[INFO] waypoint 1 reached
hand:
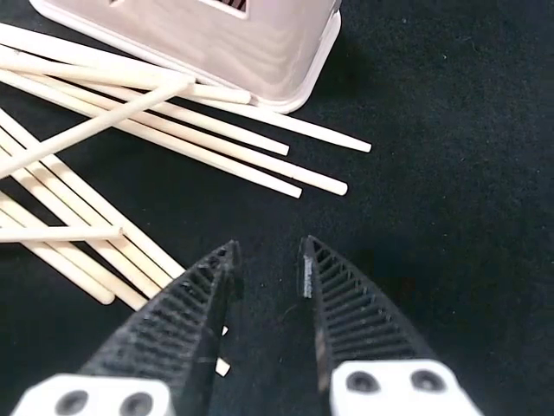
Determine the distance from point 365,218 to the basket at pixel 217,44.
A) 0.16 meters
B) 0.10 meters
B
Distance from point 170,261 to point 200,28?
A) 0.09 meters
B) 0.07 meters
A
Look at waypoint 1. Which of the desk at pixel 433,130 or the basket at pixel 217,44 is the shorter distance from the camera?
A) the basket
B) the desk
A
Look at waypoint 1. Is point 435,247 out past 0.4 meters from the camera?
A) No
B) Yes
A
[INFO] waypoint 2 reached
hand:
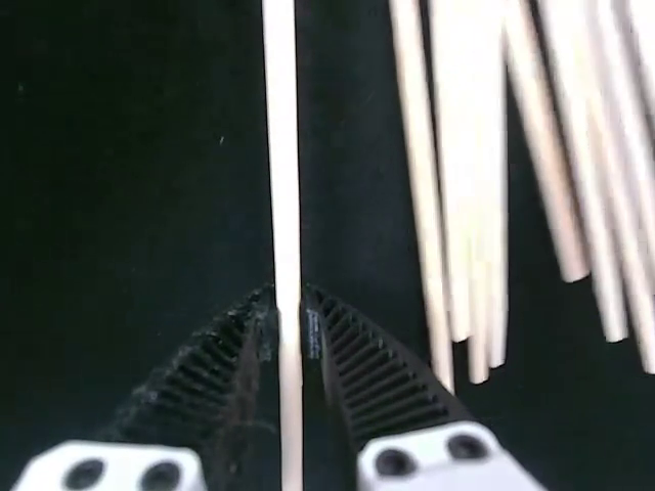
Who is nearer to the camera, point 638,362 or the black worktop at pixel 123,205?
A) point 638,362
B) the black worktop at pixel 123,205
B
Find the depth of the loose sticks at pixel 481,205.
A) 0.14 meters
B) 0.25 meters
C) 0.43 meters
A
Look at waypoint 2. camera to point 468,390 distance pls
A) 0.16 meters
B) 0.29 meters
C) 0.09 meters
A
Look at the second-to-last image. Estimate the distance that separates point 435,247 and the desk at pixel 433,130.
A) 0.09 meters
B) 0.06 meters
B
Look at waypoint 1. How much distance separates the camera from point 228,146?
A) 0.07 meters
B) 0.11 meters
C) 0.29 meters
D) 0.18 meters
D
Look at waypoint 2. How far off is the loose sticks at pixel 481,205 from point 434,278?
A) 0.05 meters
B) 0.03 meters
B
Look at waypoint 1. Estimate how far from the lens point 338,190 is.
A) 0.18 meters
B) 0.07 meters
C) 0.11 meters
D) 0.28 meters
A
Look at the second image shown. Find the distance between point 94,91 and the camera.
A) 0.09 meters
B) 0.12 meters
B
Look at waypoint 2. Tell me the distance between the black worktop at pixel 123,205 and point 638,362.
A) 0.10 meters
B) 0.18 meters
B
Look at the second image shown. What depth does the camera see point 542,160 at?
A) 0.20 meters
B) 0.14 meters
B
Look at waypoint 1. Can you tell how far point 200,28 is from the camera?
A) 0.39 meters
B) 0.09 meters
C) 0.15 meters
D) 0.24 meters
C
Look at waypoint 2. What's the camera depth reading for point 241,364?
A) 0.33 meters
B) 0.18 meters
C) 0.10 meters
C
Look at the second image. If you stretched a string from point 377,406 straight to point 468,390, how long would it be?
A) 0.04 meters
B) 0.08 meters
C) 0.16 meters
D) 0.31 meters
B
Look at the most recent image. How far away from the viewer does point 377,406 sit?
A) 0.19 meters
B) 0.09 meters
B
